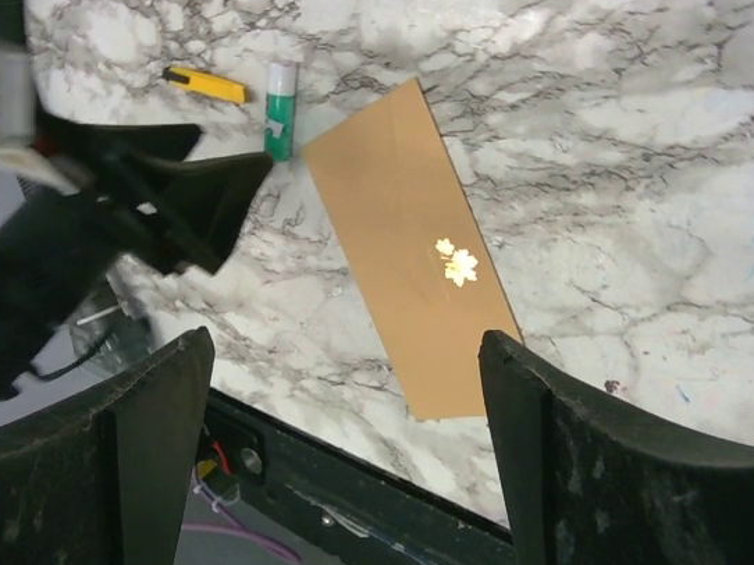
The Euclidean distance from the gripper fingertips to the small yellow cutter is 0.36 m.
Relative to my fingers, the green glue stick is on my left.
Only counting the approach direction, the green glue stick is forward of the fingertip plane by 0.27 m.
